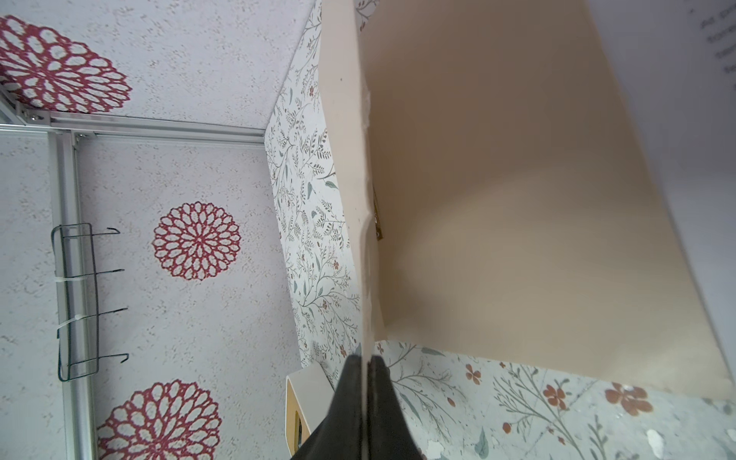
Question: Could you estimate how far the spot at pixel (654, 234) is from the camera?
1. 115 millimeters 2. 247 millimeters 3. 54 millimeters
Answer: 1

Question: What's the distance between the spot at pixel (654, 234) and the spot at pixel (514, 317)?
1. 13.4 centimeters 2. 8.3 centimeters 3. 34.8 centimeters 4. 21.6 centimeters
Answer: 2

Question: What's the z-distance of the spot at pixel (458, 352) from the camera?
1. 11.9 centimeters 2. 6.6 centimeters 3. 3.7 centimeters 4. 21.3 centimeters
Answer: 4

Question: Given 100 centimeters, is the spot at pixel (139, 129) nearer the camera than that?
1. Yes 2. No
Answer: 1

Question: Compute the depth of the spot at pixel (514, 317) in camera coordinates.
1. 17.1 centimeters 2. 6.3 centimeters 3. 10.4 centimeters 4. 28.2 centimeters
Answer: 1

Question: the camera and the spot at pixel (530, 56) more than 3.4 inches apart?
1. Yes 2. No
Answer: 1

